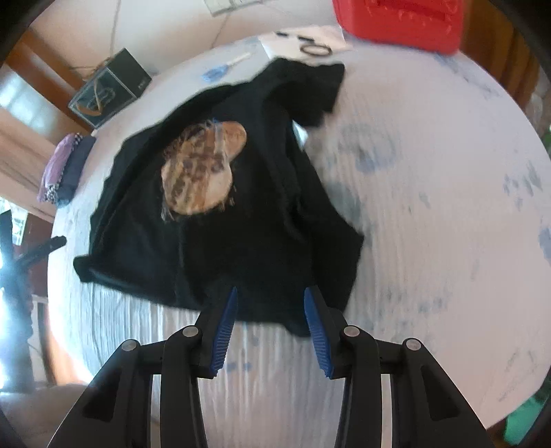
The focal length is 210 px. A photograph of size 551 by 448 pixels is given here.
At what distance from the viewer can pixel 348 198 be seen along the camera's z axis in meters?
0.211

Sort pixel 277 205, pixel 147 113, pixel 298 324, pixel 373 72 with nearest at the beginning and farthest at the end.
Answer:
pixel 298 324 < pixel 277 205 < pixel 373 72 < pixel 147 113

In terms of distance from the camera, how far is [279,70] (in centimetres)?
27.1

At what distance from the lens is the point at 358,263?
191mm

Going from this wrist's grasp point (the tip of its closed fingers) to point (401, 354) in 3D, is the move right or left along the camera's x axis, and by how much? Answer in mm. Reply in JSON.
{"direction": "right", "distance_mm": 50}

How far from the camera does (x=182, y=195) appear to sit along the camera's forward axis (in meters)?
0.265

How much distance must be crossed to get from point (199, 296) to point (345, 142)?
245 mm

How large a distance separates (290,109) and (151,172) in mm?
242

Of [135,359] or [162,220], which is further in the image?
[162,220]

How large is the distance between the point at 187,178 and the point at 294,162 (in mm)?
154

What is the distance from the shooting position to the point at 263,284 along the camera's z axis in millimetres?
196

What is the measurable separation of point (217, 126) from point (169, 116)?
0.374ft

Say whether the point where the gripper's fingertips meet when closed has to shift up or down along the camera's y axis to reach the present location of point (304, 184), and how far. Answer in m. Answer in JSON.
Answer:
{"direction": "up", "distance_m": 0.085}

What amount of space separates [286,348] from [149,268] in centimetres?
19.9

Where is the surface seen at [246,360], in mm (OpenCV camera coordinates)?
(-26, 133, 192)

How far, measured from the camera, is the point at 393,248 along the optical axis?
7.26 inches

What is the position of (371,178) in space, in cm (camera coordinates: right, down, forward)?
(10.9, -6.0, 21.0)

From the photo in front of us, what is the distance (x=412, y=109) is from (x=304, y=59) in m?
0.228

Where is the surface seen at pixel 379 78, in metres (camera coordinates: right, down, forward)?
(0.180, -0.259, 0.250)

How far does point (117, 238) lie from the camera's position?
281mm

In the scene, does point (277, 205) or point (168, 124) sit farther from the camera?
point (168, 124)

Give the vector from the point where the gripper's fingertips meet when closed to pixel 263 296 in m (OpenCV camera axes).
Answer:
(-0.009, 0.023, 0.065)

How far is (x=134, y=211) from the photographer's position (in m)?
0.287

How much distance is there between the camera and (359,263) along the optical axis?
190 millimetres

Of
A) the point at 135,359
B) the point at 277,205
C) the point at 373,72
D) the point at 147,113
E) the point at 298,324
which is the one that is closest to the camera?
the point at 135,359

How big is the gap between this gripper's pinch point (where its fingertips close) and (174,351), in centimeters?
7.6

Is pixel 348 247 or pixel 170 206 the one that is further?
pixel 170 206
